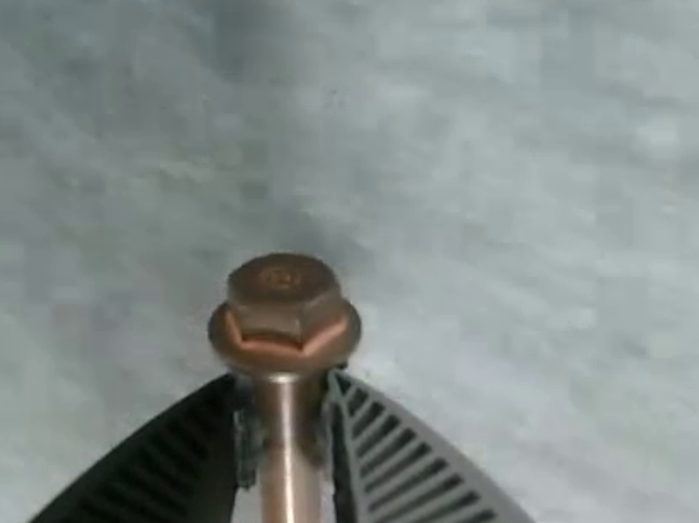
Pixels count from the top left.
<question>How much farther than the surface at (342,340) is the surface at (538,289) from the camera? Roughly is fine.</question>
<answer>Approx. 0.04 m.</answer>
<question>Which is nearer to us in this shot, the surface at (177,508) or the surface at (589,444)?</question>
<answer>The surface at (177,508).</answer>
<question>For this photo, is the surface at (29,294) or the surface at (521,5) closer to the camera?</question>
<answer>The surface at (521,5).</answer>
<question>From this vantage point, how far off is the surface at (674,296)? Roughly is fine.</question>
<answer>Approx. 0.15 m.</answer>
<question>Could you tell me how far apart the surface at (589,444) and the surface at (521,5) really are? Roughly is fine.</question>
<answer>Approx. 0.09 m.</answer>
